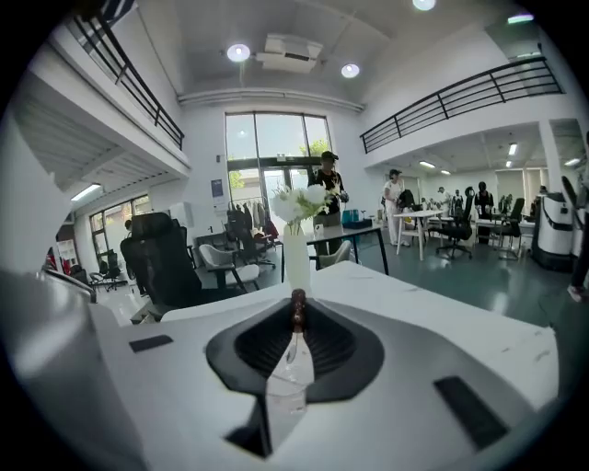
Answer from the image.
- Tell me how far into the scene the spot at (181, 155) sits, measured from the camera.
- roughly 240.2 cm
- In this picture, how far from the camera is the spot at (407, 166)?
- roughly 419.6 cm
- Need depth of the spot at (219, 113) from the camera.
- roughly 308.8 cm
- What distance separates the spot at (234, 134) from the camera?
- roughly 349.6 cm
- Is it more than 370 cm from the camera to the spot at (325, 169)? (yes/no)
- no
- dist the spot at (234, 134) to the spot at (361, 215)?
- roughly 473.1 cm
